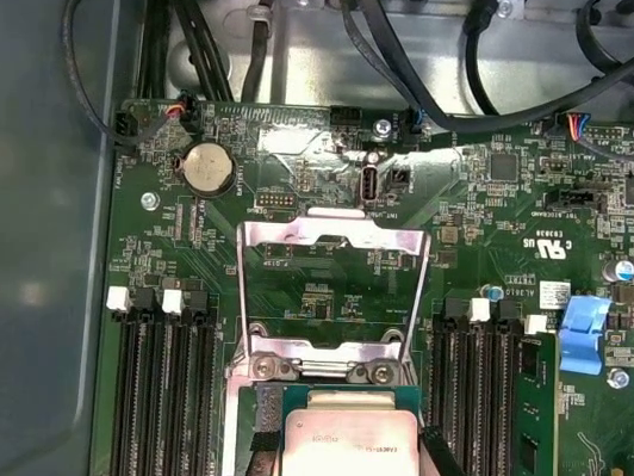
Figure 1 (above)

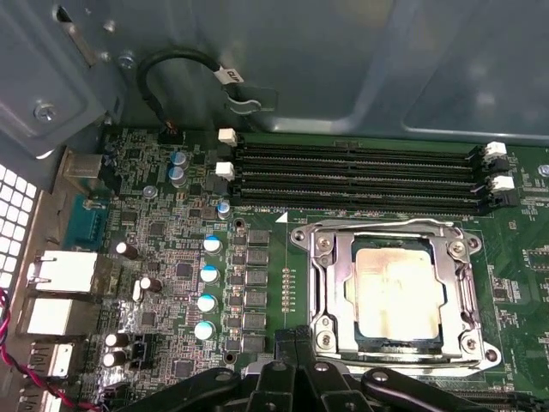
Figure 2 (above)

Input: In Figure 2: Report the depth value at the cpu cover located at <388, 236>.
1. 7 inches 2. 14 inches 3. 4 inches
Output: 1
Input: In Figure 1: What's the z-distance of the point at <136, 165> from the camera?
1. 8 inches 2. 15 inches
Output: 1
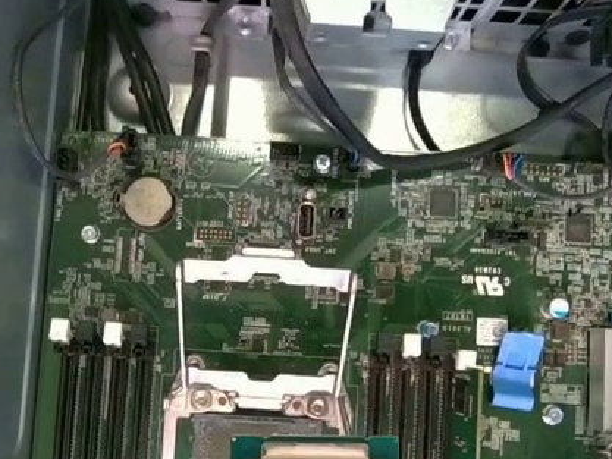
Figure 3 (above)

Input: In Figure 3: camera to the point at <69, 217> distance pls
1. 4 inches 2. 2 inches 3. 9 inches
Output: 3
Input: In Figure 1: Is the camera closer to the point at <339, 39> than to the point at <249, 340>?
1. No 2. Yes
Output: 1
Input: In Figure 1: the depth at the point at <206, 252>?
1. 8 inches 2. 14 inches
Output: 1
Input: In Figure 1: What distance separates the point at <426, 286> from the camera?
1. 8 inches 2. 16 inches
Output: 1
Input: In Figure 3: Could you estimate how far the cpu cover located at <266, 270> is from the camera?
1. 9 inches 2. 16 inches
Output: 1
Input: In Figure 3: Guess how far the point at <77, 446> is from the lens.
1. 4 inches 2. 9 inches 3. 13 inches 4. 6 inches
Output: 2
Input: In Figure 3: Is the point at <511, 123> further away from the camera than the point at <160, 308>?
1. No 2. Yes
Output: 2
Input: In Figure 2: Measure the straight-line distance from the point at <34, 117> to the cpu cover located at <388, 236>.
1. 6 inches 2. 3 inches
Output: 1
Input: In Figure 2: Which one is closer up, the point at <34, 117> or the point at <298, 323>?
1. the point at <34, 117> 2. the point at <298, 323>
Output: 1
